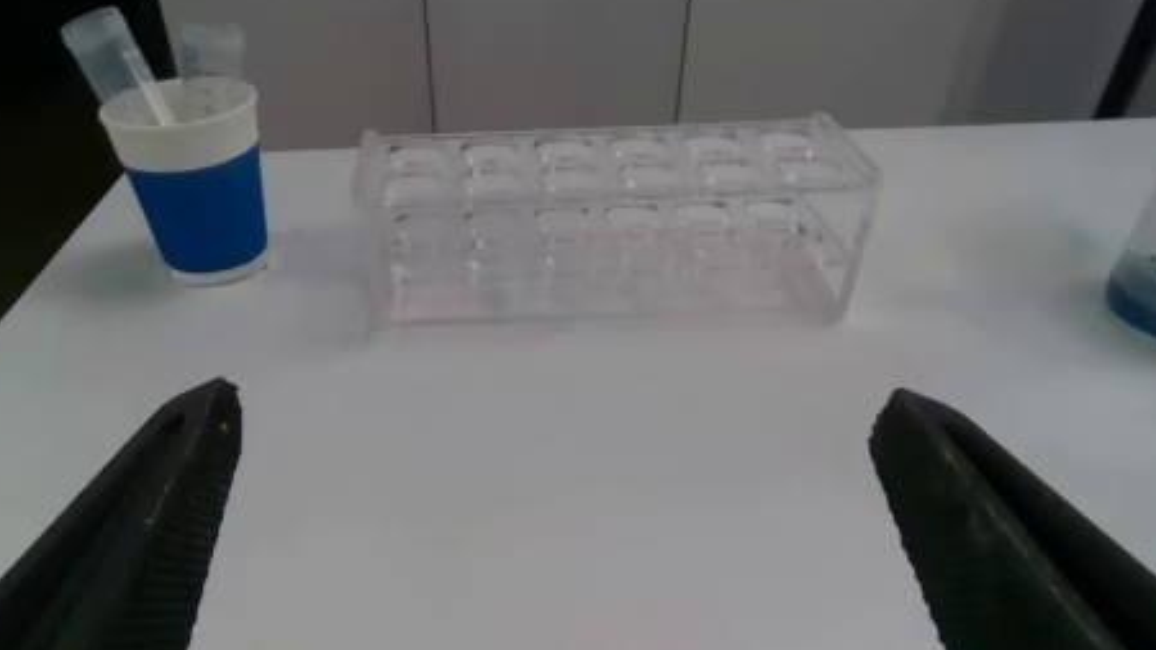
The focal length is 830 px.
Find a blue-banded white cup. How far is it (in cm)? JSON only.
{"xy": [188, 160], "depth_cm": 40.6}
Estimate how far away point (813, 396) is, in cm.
36.3
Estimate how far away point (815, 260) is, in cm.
39.7
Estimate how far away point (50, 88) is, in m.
3.12
